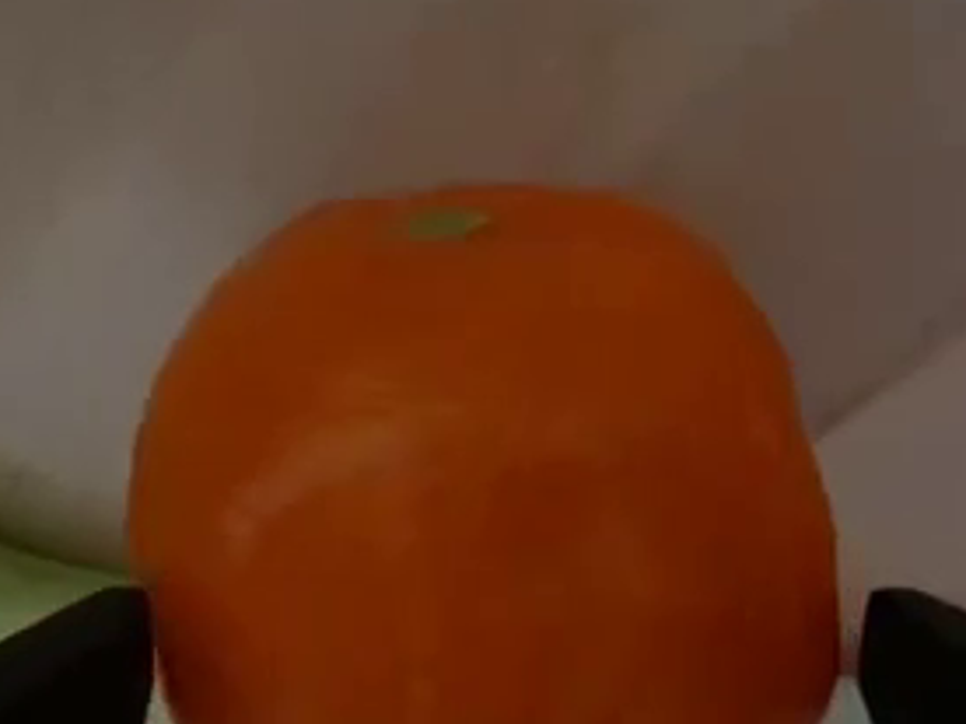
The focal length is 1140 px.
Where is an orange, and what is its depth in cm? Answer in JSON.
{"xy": [481, 564], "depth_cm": 9.2}
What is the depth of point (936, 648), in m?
0.094
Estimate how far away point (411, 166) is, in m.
0.138
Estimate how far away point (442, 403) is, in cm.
9.1
